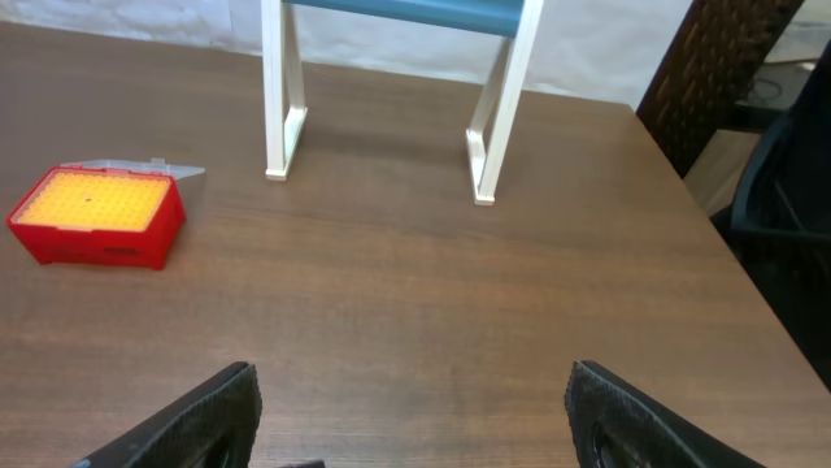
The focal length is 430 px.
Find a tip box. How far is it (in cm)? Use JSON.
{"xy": [98, 215], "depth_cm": 41.2}
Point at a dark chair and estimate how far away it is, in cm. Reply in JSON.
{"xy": [779, 170], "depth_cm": 84.7}
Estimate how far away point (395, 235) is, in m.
0.527
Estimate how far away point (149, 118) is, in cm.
61.0
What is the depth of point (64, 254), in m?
0.419
